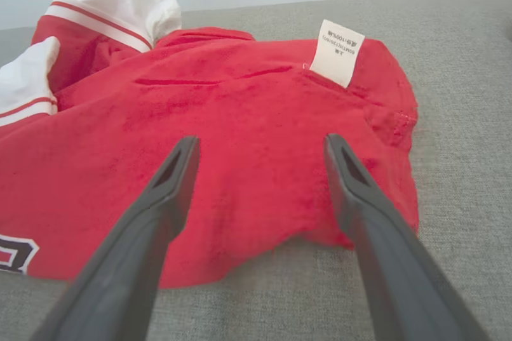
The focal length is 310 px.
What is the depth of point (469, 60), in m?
0.253
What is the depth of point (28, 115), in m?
0.202
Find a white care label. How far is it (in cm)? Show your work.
Pixel: (340, 40)
Endpoints: (328, 78), (344, 27)
Span in pixels = sqrt((344 - 328)**2 + (78 - 27)**2) = 53 px
Actual span ~ 3.0 cm
Depth = focal length * actual span / span in pixels = 310 * 3.0 / 53 = 17.5 cm
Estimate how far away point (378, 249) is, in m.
0.069
